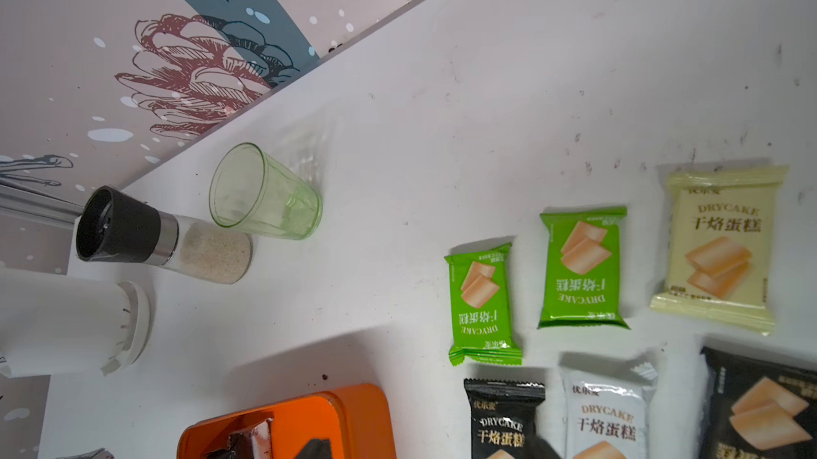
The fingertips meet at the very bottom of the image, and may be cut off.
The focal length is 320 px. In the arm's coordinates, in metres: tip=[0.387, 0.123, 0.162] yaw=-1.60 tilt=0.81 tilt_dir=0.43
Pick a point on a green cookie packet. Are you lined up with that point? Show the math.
Green cookie packet: at (481, 312)
Spot straight below the gripper: (509, 400)
Error right in the image ≈ -0.018 m
Error up in the image ≈ 0.056 m
Image right, in the arm's axes = (cos(yaw), sin(yaw)) = (cos(-1.60), sin(-1.60)) = (-0.029, -1.000)
Image up, in the arm's axes = (-sin(yaw), cos(yaw)) = (1.000, -0.029)
Move = error right × image right + error up × image up = -0.018 × (-0.029, -1.000) + 0.056 × (1.000, -0.029) = (0.057, 0.016) m
Goal = tip + move = (0.387, 0.123) + (0.057, 0.016) = (0.444, 0.139) m
Length of the move = √(0.057² + 0.016²) = 0.059 m
Lined up (within 0.02 m)? 0.059 ≥ 0.02, so no
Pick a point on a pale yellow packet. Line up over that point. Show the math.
Pale yellow packet: at (721, 204)
Spot straight below the gripper: (509, 400)
Error right in the image ≈ 0.127 m
Error up in the image ≈ 0.108 m
Image right, in the arm's axes = (cos(yaw), sin(yaw)) = (cos(-1.60), sin(-1.60)) = (-0.029, -1.000)
Image up, in the arm's axes = (-sin(yaw), cos(yaw)) = (1.000, -0.029)
Move = error right × image right + error up × image up = 0.127 × (-0.029, -1.000) + 0.108 × (1.000, -0.029) = (0.104, -0.130) m
Goal = tip + move = (0.387, 0.123) + (0.104, -0.130) = (0.491, -0.007) m
Length of the move = √(0.104² + (-0.130)²) = 0.166 m
Lined up before the move (within 0.02 m)? 0.166 ≥ 0.02, so no
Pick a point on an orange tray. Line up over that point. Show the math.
Orange tray: at (343, 416)
Spot straight below the gripper: (509, 400)
Error right in the image ≈ -0.106 m
Error up in the image ≈ -0.012 m
Image right, in the arm's axes = (cos(yaw), sin(yaw)) = (cos(-1.60), sin(-1.60)) = (-0.029, -1.000)
Image up, in the arm's axes = (-sin(yaw), cos(yaw)) = (1.000, -0.029)
Move = error right × image right + error up × image up = -0.106 × (-0.029, -1.000) + (-0.012) × (1.000, -0.029) = (-0.009, 0.106) m
Goal = tip + move = (0.387, 0.123) + (-0.009, 0.106) = (0.378, 0.229) m
Length of the move = √((-0.009)² + 0.106²) = 0.106 m
Lined up before the move (within 0.02 m)? 0.106 ≥ 0.02, so no
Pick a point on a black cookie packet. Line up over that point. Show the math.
Black cookie packet: at (765, 420)
Spot straight below the gripper: (509, 400)
Error right in the image ≈ 0.128 m
Error up in the image ≈ -0.002 m
Image right, in the arm's axes = (cos(yaw), sin(yaw)) = (cos(-1.60), sin(-1.60)) = (-0.029, -1.000)
Image up, in the arm's axes = (-sin(yaw), cos(yaw)) = (1.000, -0.029)
Move = error right × image right + error up × image up = 0.128 × (-0.029, -1.000) + (-0.002) × (1.000, -0.029) = (-0.006, -0.128) m
Goal = tip + move = (0.387, 0.123) + (-0.006, -0.128) = (0.381, -0.005) m
Length of the move = √((-0.006)² + (-0.128)²) = 0.128 m
Lined up before the move (within 0.02 m)? 0.128 ≥ 0.02, so no
